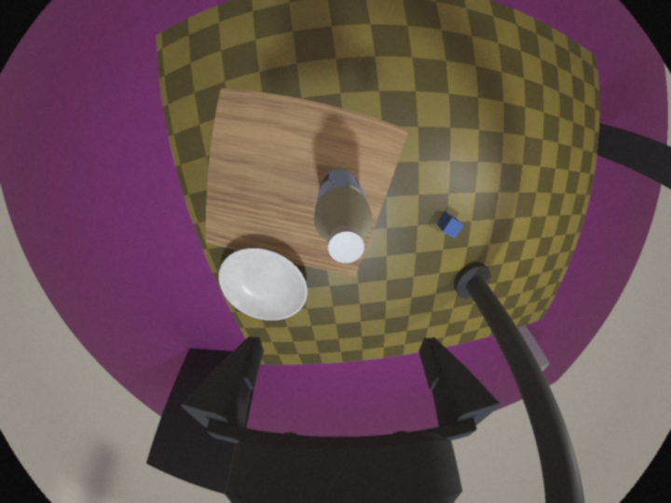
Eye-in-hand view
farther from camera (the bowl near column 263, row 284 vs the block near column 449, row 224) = The bowl
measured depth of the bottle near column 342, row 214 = 21.5 centimeters
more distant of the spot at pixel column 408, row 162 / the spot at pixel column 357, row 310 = The spot at pixel column 357, row 310
